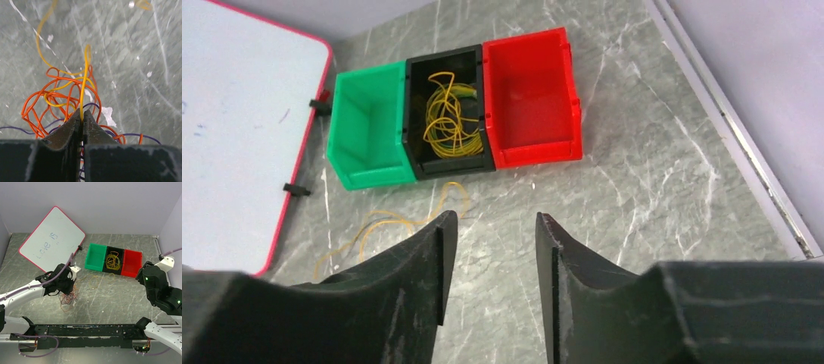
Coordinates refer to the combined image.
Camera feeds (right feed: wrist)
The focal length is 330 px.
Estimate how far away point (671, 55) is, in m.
0.492
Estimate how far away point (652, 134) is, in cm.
46.0
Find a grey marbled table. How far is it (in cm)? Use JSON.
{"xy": [651, 197], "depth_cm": 43.4}
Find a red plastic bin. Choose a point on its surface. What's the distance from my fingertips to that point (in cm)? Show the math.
Where the fingertips would meet: at (496, 221), depth ~ 14.9 cm
Red plastic bin: at (537, 151), depth ~ 44.5 cm
Forward = object depth - fingertip depth = 44.5 - 14.9 = 29.6 cm
Right of the fingertips ~ 4.5 cm
Down from the fingertips ~ -5.7 cm
Straight-line distance = sqrt(forward**2 + right**2 + down**2) = sqrt(29.6**2 + 4.5**2 + (-5.7)**2) = 30.5 cm
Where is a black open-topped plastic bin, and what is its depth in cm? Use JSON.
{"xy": [443, 55], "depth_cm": 48.6}
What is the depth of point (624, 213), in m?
0.436
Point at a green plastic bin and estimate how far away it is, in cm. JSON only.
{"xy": [371, 171], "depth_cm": 48.7}
